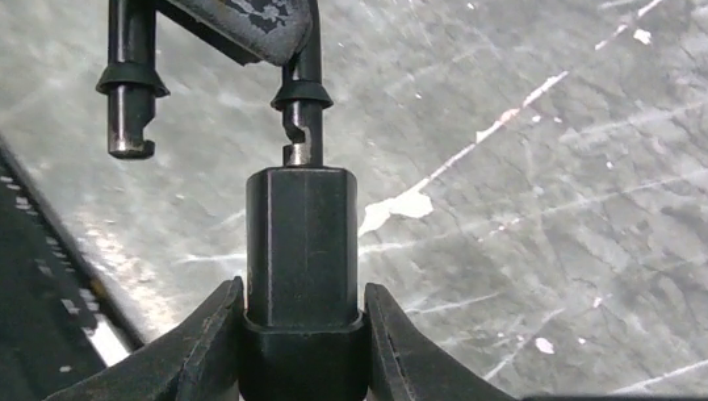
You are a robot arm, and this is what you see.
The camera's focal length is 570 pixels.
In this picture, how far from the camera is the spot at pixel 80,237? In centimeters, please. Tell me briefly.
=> About 24.7 centimeters.
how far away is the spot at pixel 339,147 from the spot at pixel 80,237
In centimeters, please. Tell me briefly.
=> The distance is about 12.2 centimeters.
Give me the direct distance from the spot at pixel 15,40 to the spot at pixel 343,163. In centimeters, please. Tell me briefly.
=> Best guess: 16.7 centimeters.
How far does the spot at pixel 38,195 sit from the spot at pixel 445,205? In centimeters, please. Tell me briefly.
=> About 18.2 centimeters apart.
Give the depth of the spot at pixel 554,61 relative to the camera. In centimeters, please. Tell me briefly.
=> Around 25.7 centimeters.
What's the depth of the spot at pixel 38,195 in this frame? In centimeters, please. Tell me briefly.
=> That's 25.1 centimeters.
